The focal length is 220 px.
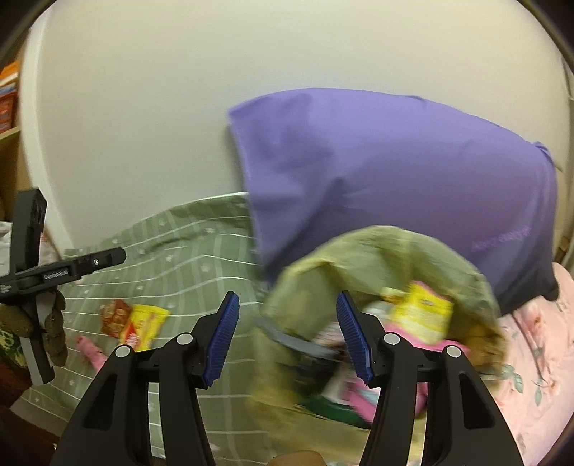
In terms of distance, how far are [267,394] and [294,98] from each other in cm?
37.7

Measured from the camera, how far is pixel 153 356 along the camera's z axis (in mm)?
64

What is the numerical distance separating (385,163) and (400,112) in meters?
0.115

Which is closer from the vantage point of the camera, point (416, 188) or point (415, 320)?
point (415, 320)

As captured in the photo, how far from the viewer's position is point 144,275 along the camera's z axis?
41.5 cm

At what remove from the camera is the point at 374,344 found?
7.2 centimetres

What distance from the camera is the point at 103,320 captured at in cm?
28.9

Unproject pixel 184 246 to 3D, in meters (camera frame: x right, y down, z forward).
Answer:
(-0.200, 0.011, 0.402)

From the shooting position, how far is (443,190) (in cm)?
29.1

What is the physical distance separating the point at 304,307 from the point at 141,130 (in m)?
0.431

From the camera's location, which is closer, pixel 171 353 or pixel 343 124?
pixel 171 353

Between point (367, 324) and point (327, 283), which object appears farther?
point (327, 283)

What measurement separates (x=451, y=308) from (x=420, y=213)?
190mm

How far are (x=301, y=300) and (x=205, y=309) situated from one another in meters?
0.200

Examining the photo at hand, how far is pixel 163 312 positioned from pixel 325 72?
513mm

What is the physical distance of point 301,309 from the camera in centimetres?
21.8

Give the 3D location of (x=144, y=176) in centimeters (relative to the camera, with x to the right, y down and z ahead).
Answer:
(-29.8, -13.5, 38.2)

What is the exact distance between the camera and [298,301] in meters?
0.214

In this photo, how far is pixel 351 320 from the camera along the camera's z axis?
89 mm

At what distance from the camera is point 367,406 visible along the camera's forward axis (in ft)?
0.365

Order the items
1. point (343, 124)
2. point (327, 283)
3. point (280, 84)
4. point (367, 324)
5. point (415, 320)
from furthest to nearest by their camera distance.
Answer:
point (280, 84) > point (343, 124) > point (327, 283) > point (415, 320) > point (367, 324)

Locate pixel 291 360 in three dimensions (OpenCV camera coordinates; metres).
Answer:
(0.004, 0.096, 0.160)

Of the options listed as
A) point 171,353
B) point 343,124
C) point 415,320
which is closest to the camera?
point 171,353
